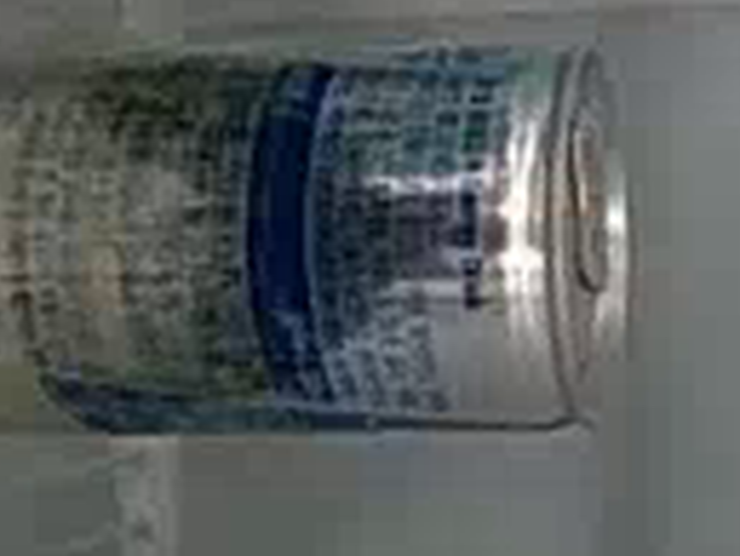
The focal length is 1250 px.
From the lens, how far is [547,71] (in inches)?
5.95

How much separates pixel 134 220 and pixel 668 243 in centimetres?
18.0

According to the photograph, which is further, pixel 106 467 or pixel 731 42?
pixel 106 467

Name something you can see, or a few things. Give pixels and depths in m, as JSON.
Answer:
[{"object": "can", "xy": [106, 249], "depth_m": 0.160}]

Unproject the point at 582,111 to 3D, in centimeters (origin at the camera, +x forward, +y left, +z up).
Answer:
(15.1, -2.6, 2.0)

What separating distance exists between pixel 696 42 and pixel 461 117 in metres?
0.174

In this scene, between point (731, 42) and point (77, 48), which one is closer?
point (731, 42)

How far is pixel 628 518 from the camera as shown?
1.019 ft

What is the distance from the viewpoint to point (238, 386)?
0.161 m

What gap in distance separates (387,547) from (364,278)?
19.4 cm

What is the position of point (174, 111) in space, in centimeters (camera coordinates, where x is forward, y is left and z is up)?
(16.3, 2.3, 2.1)

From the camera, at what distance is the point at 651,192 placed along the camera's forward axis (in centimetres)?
30.8

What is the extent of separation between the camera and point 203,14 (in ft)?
1.118

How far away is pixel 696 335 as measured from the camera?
30.6 cm

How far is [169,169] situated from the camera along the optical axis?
15.9 centimetres

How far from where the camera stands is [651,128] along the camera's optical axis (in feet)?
1.009

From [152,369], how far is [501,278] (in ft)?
0.157
